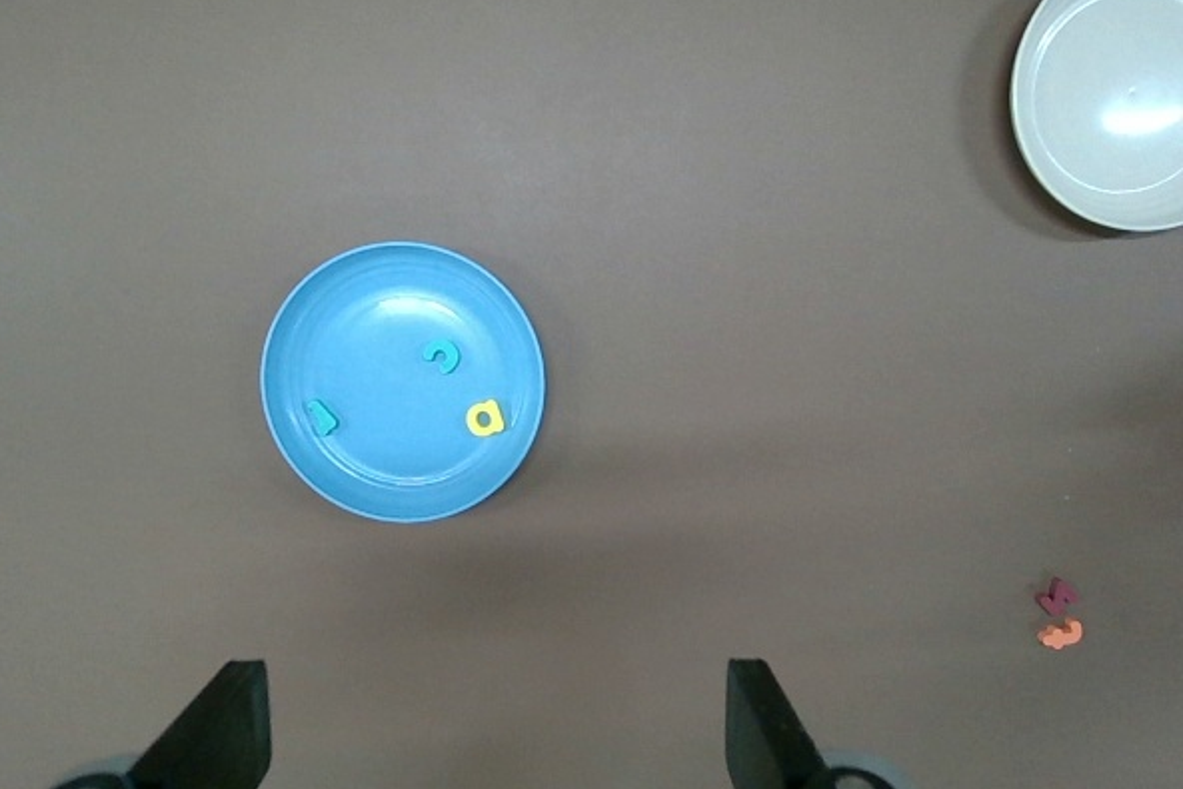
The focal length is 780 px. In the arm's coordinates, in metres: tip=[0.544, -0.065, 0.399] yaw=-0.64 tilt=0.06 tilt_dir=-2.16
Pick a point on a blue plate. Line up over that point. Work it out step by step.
Blue plate: at (404, 358)
Where the gripper would land: (533, 388)
Gap right in the picture ≈ -0.093 m
Gap up in the picture ≈ 0.021 m
Picture right, in the arm's axes = (cos(yaw), sin(yaw)) = (cos(-0.64), sin(-0.64)) = (0.802, -0.597)
Picture up, in the arm's axes = (-sin(yaw), cos(yaw)) = (0.597, 0.802)
Move = gap right · picture right + gap up · picture up = -0.093 · (0.802, -0.597) + 0.021 · (0.597, 0.802) = (-0.062, 0.072) m
New position = tip + move = (0.544, -0.065) + (-0.062, 0.072) = (0.482, 0.007) m
Length of the move = √((-0.062)² + 0.072²) = 0.095 m
Lined up already (within 0.02 m)? 0.095 ≥ 0.02, so no
